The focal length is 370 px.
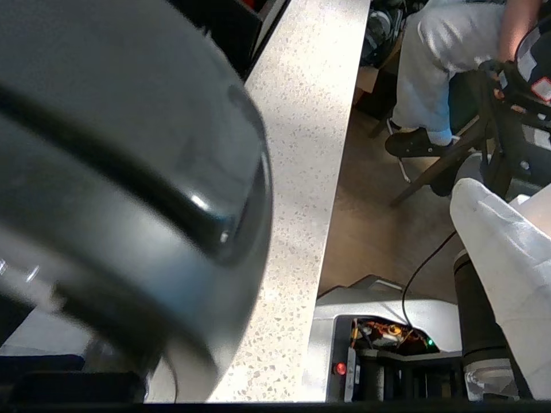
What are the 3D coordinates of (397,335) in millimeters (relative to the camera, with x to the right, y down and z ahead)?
(342, 361, 1029)

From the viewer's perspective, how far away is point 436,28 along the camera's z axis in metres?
1.128

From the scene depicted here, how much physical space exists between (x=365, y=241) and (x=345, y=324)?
485mm

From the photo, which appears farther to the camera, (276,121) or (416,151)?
(416,151)

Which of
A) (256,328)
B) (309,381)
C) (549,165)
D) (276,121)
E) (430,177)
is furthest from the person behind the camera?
(430,177)

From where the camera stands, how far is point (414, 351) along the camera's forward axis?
100.5 cm

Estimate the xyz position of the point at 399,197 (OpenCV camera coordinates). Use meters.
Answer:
(0.510, -0.039, 1.517)

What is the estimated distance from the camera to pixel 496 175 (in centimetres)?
48.3

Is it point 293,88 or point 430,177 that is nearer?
point 293,88

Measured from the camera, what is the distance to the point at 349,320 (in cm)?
99.1

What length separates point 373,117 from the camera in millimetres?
1783

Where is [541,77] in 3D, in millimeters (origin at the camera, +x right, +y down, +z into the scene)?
(384, -187, 526)

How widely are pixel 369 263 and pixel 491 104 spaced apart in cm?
89.0

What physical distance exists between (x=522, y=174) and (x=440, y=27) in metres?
0.850

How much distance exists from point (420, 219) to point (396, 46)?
0.744 m

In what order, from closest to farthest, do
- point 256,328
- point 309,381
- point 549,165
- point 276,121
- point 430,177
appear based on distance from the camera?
point 256,328, point 276,121, point 549,165, point 309,381, point 430,177

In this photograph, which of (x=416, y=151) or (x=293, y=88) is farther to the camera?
(x=416, y=151)

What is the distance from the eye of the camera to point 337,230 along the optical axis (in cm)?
137.7

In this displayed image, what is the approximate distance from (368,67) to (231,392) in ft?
5.465

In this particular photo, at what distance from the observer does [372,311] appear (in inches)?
39.84

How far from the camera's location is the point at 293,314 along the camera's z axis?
10.65 inches

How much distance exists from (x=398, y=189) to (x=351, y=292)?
2.361ft

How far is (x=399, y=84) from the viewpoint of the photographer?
1.343m
